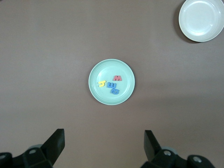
**Question:** Are my finger tips less than 40 inches off from the green plate at pixel (101, 96)?
**Answer:** yes

